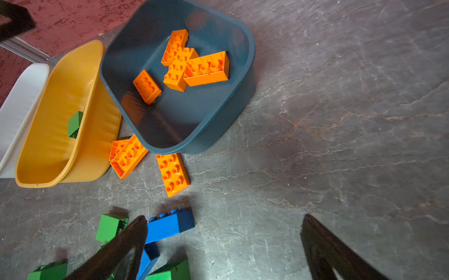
**How much does the wrist need to advance for the fingertips to be even with the long blue brick at (x=170, y=224)?
a: 15 mm
b: 52 mm
c: 23 mm
d: 35 mm**
b

**left or right of the jaws: the long blue brick at (x=170, y=224)
a: right
b: left**
b

